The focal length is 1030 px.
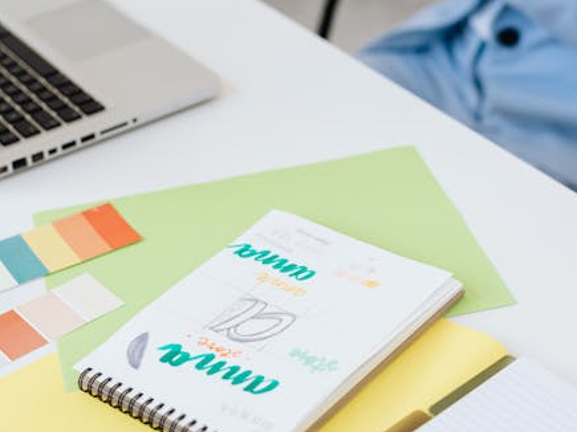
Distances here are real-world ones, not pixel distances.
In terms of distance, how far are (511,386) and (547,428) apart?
1.6 inches

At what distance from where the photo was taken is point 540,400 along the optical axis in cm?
68

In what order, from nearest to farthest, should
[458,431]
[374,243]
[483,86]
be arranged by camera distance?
[458,431]
[374,243]
[483,86]

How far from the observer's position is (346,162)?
936 millimetres

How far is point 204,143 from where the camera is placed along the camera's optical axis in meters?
0.96

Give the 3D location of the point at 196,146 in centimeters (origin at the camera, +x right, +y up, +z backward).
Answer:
(-9, 6, -96)

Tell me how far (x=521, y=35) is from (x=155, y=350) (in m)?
0.78

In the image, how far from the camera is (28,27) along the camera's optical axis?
1.09 m

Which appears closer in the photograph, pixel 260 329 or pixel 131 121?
pixel 260 329

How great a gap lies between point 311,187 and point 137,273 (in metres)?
0.18

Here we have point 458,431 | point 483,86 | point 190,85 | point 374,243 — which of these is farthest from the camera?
point 483,86

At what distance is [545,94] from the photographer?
1295mm

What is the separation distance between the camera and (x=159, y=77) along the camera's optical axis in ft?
3.33

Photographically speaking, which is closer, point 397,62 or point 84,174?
point 84,174

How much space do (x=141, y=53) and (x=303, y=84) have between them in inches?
6.6

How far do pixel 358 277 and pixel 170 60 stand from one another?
0.37m

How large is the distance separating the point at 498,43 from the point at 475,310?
2.09 feet

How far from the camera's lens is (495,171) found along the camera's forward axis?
3.03 ft

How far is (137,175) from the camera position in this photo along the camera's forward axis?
3.02 ft

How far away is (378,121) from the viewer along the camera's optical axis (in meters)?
1.00

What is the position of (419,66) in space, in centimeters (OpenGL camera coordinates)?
(18, 20, -142)

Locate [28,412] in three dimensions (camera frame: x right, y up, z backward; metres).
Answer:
(-0.18, -0.13, -0.69)

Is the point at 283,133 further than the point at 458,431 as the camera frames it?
Yes
